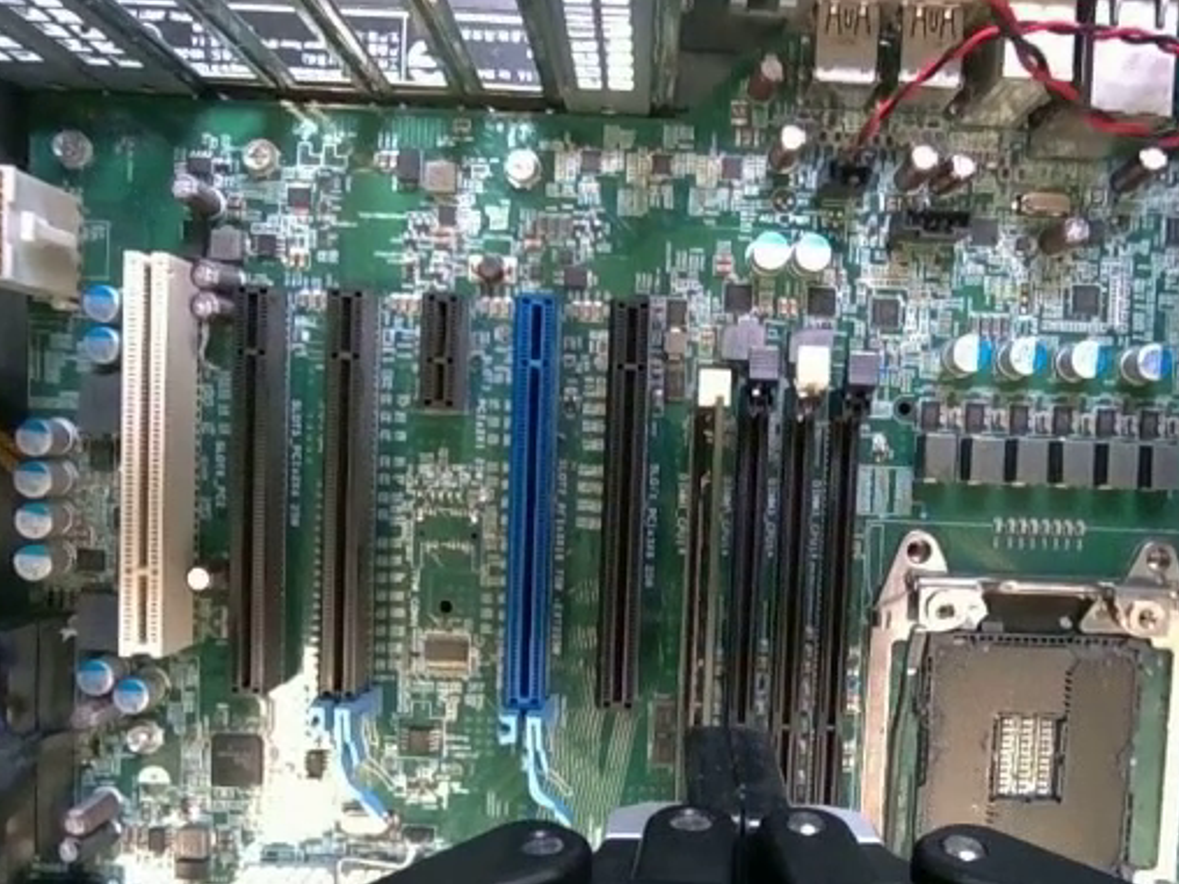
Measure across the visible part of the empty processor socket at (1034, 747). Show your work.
Actual size ~ 5.1 cm
Edges: (920, 737), (1130, 757)
Size in the image = sqrt((1130 - 920)**2 + (757 - 737)**2) = 211 px
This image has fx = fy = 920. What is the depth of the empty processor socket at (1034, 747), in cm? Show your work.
Depth = focal length * actual size / size in the image = 920 * 5.1 / 211 = 22.2 cm
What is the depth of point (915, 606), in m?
0.209
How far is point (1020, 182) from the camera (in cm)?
20.7
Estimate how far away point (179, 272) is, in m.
0.194
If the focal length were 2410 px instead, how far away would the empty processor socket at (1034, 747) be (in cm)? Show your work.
Depth = focal length * actual size / size in the image = 2410 * 5.1 / 211 = 58.3 cm
